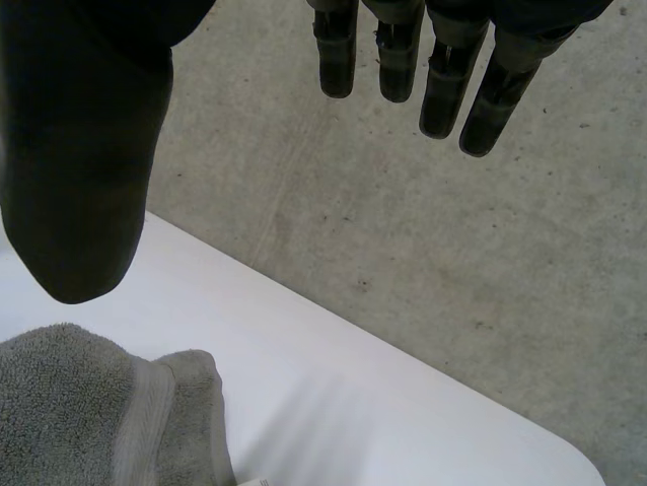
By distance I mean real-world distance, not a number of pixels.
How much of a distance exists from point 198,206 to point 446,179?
470mm

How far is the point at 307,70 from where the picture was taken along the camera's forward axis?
0.68 m

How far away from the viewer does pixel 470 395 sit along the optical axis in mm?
663

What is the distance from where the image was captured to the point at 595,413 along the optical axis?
632mm

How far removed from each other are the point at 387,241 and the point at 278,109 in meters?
0.30

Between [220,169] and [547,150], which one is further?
[220,169]

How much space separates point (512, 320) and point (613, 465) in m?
0.28

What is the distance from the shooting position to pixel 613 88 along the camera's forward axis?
0.56m

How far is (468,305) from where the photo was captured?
0.66m

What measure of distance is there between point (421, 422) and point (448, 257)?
0.26m

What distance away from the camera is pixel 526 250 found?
2.045 ft

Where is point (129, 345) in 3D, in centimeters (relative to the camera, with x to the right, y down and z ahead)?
(-22.3, 11.7, 45.4)

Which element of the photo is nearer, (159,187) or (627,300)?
(627,300)

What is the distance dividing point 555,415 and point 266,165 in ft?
2.12

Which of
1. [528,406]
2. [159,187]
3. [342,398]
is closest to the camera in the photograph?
[342,398]

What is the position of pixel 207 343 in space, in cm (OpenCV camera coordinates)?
(-15.0, 13.0, 51.4)

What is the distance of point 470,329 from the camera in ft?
2.19

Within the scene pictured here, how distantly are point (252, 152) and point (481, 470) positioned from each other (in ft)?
2.02

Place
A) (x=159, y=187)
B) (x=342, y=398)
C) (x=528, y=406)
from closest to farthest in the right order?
1. (x=342, y=398)
2. (x=528, y=406)
3. (x=159, y=187)

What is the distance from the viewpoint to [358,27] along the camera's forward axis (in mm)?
643

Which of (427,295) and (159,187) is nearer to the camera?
(427,295)

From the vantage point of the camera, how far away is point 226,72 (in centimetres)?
72.6

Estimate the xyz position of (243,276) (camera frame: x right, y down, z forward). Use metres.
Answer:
(-0.143, 0.060, 0.718)
